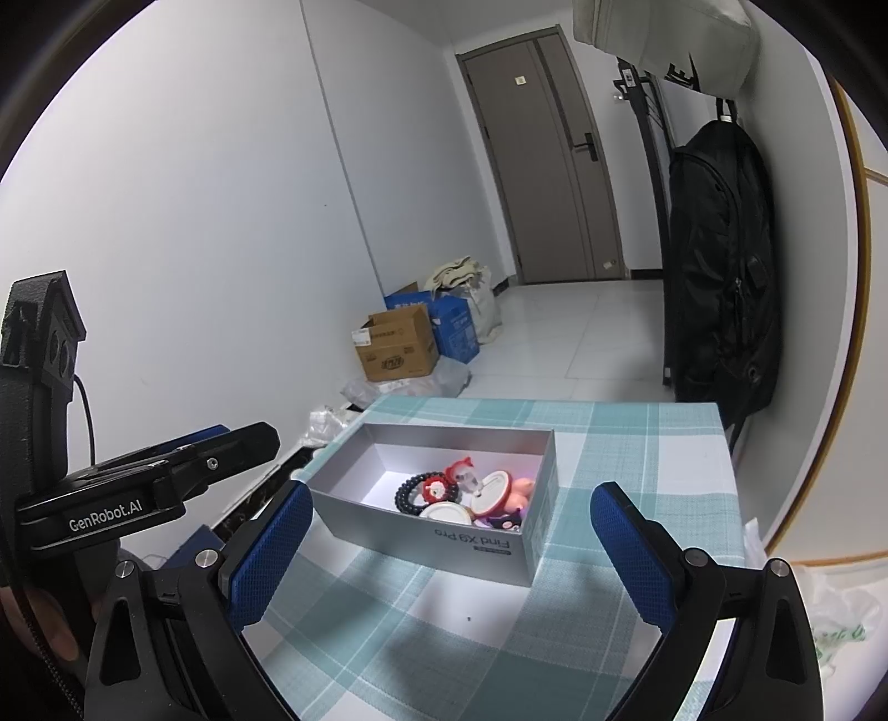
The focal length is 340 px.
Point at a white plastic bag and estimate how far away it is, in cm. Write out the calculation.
Location: (448, 379)
Endpoints: (342, 390), (470, 373)
Span in pixels = √((470 - 342)² + (390 - 373)²) = 129 px
Actual span ≈ 49.5 cm
Depth = focal length × actual span / span in pixels = 340 × 49.5 / 129 = 130.5 cm
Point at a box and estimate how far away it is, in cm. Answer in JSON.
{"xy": [356, 484], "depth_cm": 30.2}
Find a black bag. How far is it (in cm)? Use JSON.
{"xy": [722, 301], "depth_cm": 31.7}
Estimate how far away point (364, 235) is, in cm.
131.0
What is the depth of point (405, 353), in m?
1.194
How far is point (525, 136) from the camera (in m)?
1.890
